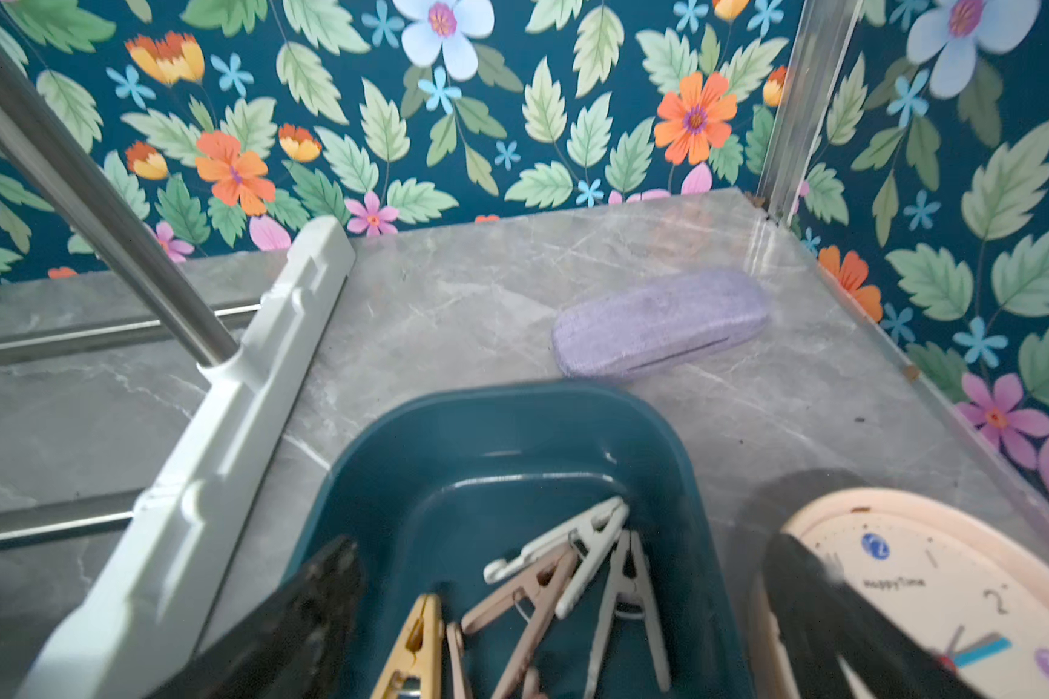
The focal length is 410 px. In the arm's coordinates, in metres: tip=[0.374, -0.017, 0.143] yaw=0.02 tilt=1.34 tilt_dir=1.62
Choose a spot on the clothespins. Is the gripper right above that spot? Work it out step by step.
Clothespins: pixel (557, 595)
Where the gripper would land: (580, 684)
Error right in the image ≈ -0.008 m
Error up in the image ≈ 0.027 m
Image right, in the arm's axes = (cos(yaw), sin(yaw)) = (cos(0.02), sin(0.02)) = (1.000, 0.020)
Image up, in the arm's axes = (-sin(yaw), cos(yaw)) = (-0.020, 1.000)
Move = error right · image right + error up · image up = -0.008 · (1.000, 0.020) + 0.027 · (-0.020, 1.000) = (-0.009, 0.027) m
New position = tip + move = (0.374, -0.017) + (-0.009, 0.027) = (0.365, 0.010) m
Length of the move = √((-0.009)² + 0.027²) = 0.028 m
Lined up (within 0.02 m)? 0.028 ≥ 0.02, so no
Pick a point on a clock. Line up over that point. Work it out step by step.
Clock: pixel (934, 576)
Where the gripper would land: (580, 684)
Error right in the image ≈ 0.145 m
Error up in the image ≈ 0.026 m
Image right, in the arm's axes = (cos(yaw), sin(yaw)) = (cos(0.02), sin(0.02)) = (1.000, 0.020)
Image up, in the arm's axes = (-sin(yaw), cos(yaw)) = (-0.020, 1.000)
Move = error right · image right + error up · image up = 0.145 · (1.000, 0.020) + 0.026 · (-0.020, 1.000) = (0.144, 0.029) m
New position = tip + move = (0.374, -0.017) + (0.144, 0.029) = (0.518, 0.012) m
Length of the move = √(0.144² + 0.029²) = 0.147 m
Lined up before the move (within 0.02 m)? 0.147 ≥ 0.02, so no
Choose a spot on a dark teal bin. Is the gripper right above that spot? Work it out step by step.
Dark teal bin: pixel (494, 449)
Where the gripper would land: (580, 684)
Error right in the image ≈ -0.041 m
Error up in the image ≈ 0.090 m
Image right, in the arm's axes = (cos(yaw), sin(yaw)) = (cos(0.02), sin(0.02)) = (1.000, 0.020)
Image up, in the arm's axes = (-sin(yaw), cos(yaw)) = (-0.020, 1.000)
Move = error right · image right + error up · image up = -0.041 · (1.000, 0.020) + 0.090 · (-0.020, 1.000) = (-0.043, 0.089) m
New position = tip + move = (0.374, -0.017) + (-0.043, 0.089) = (0.331, 0.072) m
Length of the move = √((-0.043)² + 0.089²) = 0.099 m
Lined up (within 0.02 m)? 0.099 ≥ 0.02, so no
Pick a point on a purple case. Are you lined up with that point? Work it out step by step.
Purple case: pixel (657, 325)
Where the gripper would land: (580, 684)
Error right in the image ≈ 0.061 m
Error up in the image ≈ 0.170 m
Image right, in the arm's axes = (cos(yaw), sin(yaw)) = (cos(0.02), sin(0.02)) = (1.000, 0.020)
Image up, in the arm's axes = (-sin(yaw), cos(yaw)) = (-0.020, 1.000)
Move = error right · image right + error up · image up = 0.061 · (1.000, 0.020) + 0.170 · (-0.020, 1.000) = (0.058, 0.171) m
New position = tip + move = (0.374, -0.017) + (0.058, 0.171) = (0.432, 0.154) m
Length of the move = √(0.058² + 0.171²) = 0.181 m
Lined up (within 0.02 m)? 0.181 ≥ 0.02, so no
